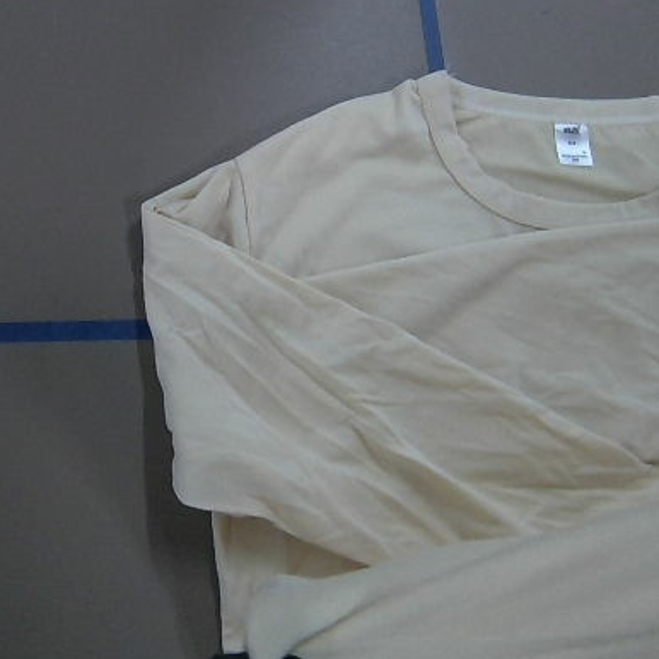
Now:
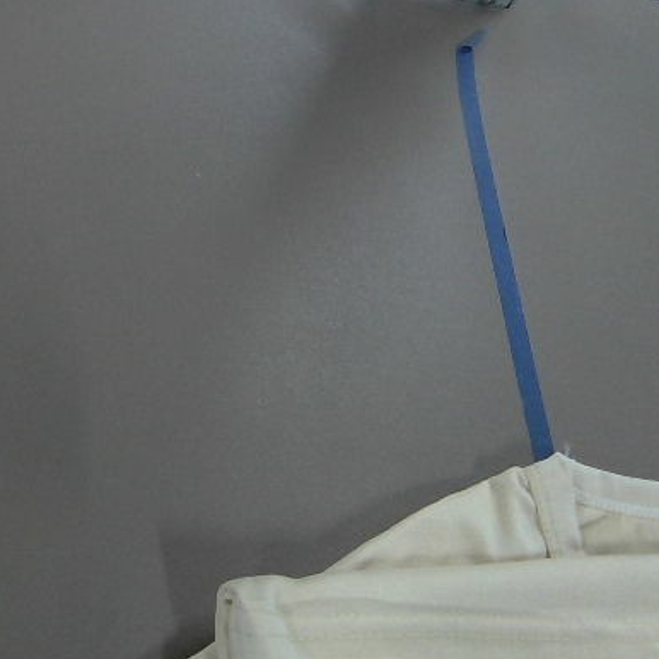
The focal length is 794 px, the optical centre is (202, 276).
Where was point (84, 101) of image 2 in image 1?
out of view
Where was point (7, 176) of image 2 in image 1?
out of view
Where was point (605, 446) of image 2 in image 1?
[485, 73]
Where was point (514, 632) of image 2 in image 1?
[400, 180]
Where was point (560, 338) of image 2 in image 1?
[459, 1]
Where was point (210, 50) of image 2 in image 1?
out of view
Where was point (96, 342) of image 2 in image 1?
[119, 6]
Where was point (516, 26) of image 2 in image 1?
out of view
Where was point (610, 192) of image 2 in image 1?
out of view
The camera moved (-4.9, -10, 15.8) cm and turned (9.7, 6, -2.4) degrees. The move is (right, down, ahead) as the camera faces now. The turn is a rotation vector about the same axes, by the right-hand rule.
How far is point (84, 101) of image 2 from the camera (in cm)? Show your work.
Match in image 1: out of view, so can't triangulate
Depth by eye ≈ 33.7 cm
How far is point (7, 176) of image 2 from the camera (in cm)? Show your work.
Match in image 1: out of view, so can't triangulate
Depth by eye ≈ 31.4 cm
